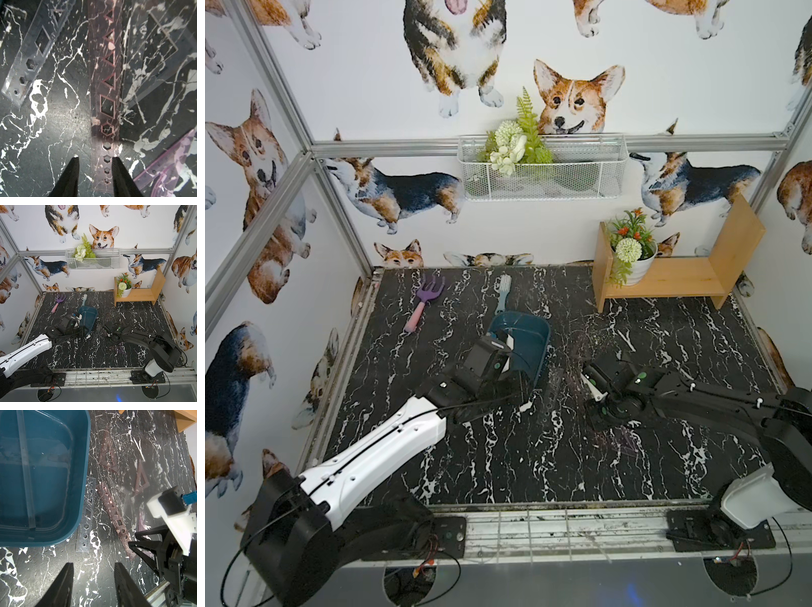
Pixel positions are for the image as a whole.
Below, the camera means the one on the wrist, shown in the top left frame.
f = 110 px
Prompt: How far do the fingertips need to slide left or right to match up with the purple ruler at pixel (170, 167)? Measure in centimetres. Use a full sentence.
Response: With respect to the gripper tips, the lateral displacement of the purple ruler at pixel (170, 167) is 7.6 centimetres to the right.

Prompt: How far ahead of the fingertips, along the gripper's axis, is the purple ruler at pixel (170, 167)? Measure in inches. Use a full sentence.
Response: The along-axis distance from the fingertips to the purple ruler at pixel (170, 167) works out to 0.6 inches.

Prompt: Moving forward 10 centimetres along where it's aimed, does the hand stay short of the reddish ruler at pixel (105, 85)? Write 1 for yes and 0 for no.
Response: 0

